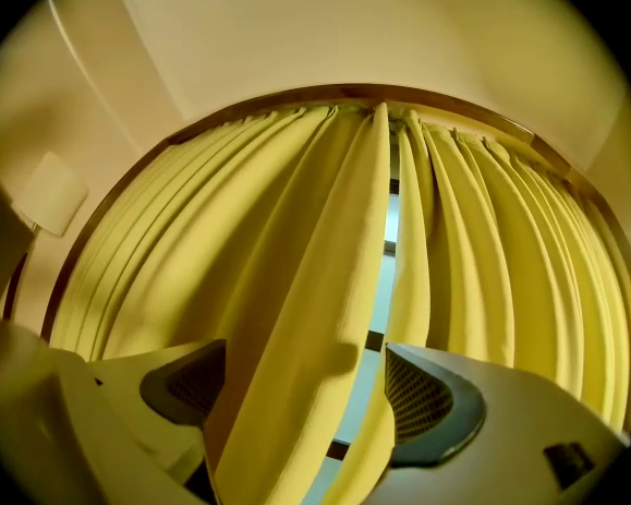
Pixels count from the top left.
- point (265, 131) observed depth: 52.5 centimeters
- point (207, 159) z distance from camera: 50.3 centimeters
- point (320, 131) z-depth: 50.7 centimeters
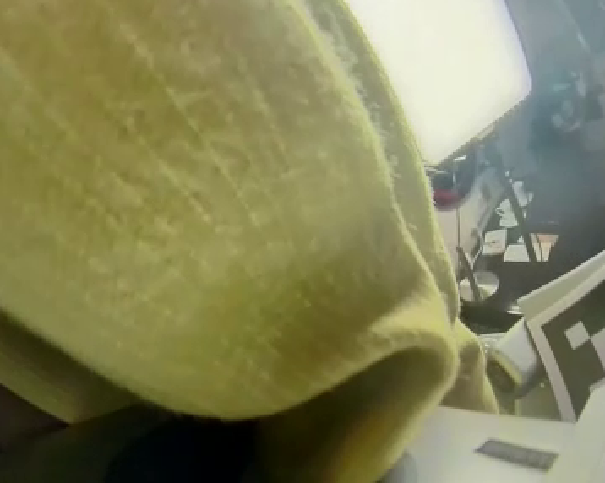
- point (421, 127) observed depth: 44.6 centimeters
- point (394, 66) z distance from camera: 38.3 centimeters
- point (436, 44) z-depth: 35.9 centimeters
